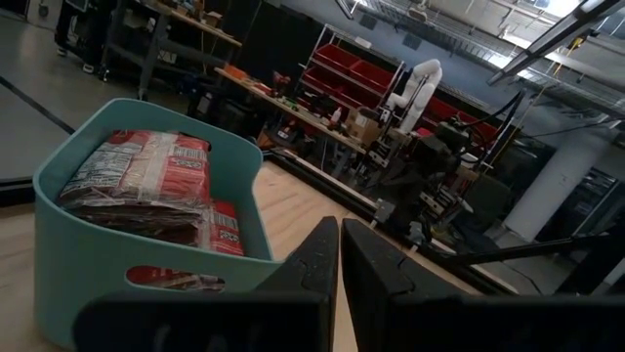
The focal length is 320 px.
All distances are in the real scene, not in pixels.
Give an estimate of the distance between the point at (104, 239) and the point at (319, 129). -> The direct distance between the point at (104, 239) and the point at (319, 129) works out to 2.84m.
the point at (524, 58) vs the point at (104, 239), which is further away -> Seen from the camera, of the point at (524, 58) and the point at (104, 239) the further one is the point at (524, 58).
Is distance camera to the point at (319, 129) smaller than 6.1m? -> yep
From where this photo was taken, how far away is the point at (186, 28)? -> In camera coordinates, the point at (186, 28) has a depth of 3.64m.
